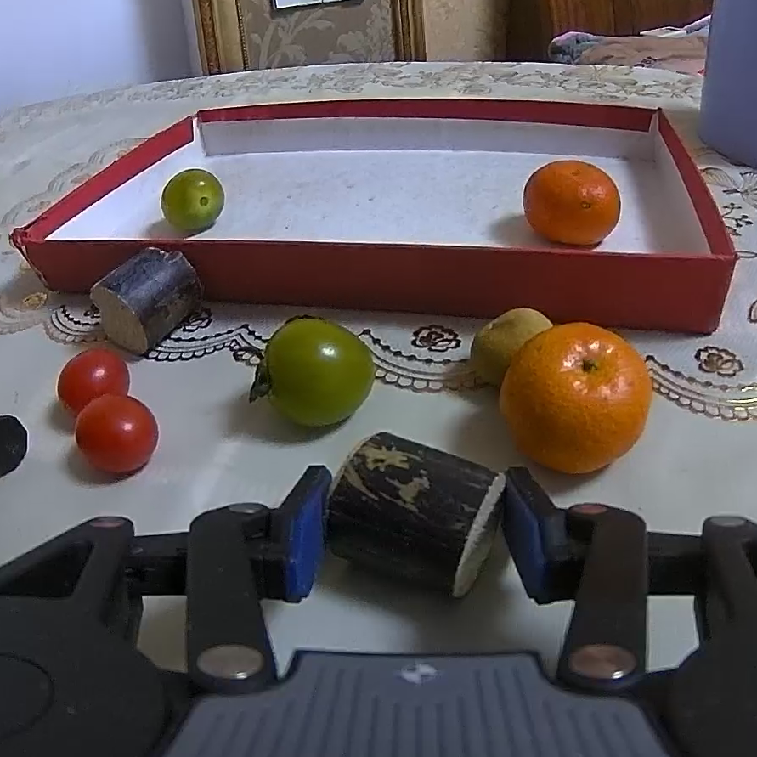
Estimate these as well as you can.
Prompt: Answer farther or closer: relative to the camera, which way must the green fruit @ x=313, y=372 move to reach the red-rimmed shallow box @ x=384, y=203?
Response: farther

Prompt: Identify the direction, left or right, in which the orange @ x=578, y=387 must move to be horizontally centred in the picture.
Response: left

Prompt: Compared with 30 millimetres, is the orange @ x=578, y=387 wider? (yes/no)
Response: yes

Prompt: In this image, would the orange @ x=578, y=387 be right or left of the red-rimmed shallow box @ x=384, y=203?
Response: right

